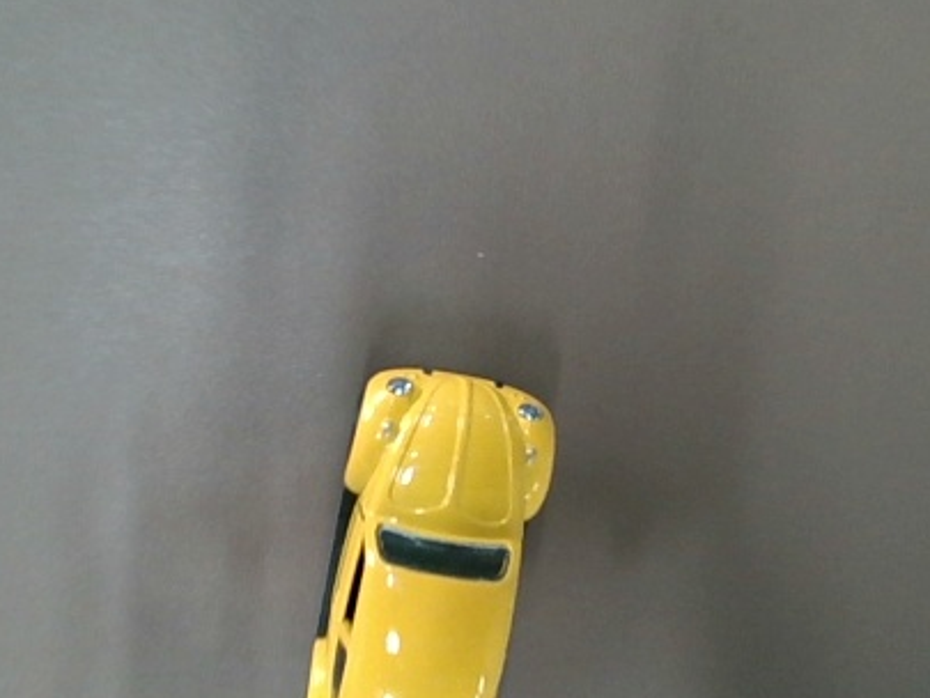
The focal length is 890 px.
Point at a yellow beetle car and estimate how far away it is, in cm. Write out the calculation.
Position in the image: (448, 469)
Opposite edges: (330, 574), (511, 615)
Size in the image = sqrt((511 - 330)**2 + (615 - 574)**2) = 186 px
Actual size ~ 4.3 cm
Distance from the camera = focal length * actual size / size in the image = 890 * 4.3 / 186 = 20.6 cm
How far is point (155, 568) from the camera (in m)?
0.220
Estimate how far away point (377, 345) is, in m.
0.219
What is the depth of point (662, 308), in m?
0.224
